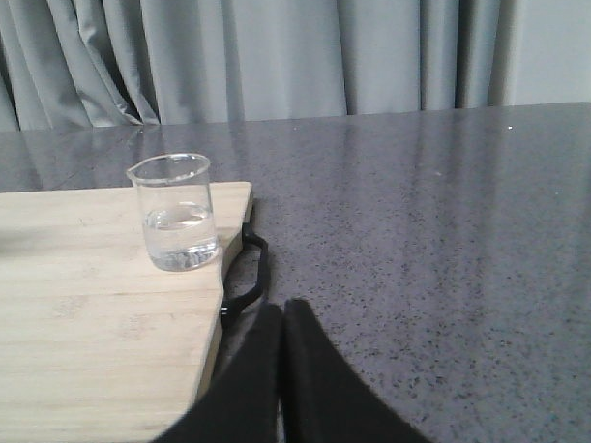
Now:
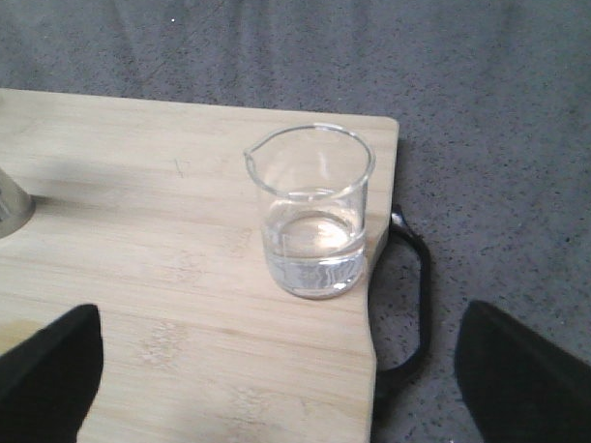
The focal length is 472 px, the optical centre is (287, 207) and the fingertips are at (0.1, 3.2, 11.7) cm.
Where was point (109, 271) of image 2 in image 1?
[27, 279]
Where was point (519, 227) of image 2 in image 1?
[333, 232]
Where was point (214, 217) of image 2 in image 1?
[110, 243]
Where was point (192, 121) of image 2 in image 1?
[95, 197]
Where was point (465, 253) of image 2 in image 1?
[296, 248]
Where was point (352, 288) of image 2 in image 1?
[210, 262]
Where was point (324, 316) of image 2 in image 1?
[189, 277]
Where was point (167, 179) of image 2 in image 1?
[74, 229]
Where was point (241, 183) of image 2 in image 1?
[133, 225]
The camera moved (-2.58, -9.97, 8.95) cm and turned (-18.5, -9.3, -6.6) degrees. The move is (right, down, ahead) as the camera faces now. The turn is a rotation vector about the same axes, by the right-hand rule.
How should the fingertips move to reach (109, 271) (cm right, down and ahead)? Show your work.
Match in image 1: (27, 279)
Lens distortion: small
Corrected for the turn = (27, 279) rotated by (18.5, 9.3, 6.6) degrees = (120, 101)
Parallax in y = 101 - 271 = -170 px
Pixels from centre = 101 - 207 = -106 px
Depth = (focal length * move down - pixels from centre * move ahead) / parallax = (472 * (-9.97) - (-106) * 8.95) / (-170) = (-4705.84 - (-948.7)) / (-170) = -3757.14 / (-170) = 22.1 cm
Right of the camera = (x - centre x) * depth / focal length = (109 - 287) * 22.1 / 472 = -8.3 cm
Down from the camera = (y - centre y) * depth / focal length = (271 - 207) * 22.1 / 472 = 3.0 cm
Offset = (right, down, depth) - fingertips = (-8.3, 3.0, 22.1) - (0.1, 3.2, 11.7) = (-8.4, -0.2, 10.4) cm
Between the fingers? no
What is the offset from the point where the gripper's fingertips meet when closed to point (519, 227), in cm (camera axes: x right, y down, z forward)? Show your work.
Match in image 1: (333, 232)
Lens distortion: small
Corrected for the turn = (333, 232) rotated by (18.5, 9.3, 6.6) degrees = (422, 85)
Parallax in y = 85 - 227 = -142 px
Pixels from centre = 85 - 207 = -122 px
Depth = (focal length * move down - pixels from centre * move ahead) / parallax = (472 * (-9.97) - (-122) * 8.95) / (-142) = (-4705.84 - (-1091.9)) / (-142) = -3613.94 / (-142) = 25.5 cm
Right of the camera = (x - centre x) * depth / focal length = (519 - 287) * 25.5 / 472 = 12.5 cm
Down from the camera = (y - centre y) * depth / focal length = (227 - 207) * 25.5 / 472 = 1.1 cm
Offset = (right, down, depth) - fingertips = (12.5, 1.1, 25.5) - (0.1, 3.2, 11.7) = (12.4, -2.1, 13.8) cm
Between the fingers? no
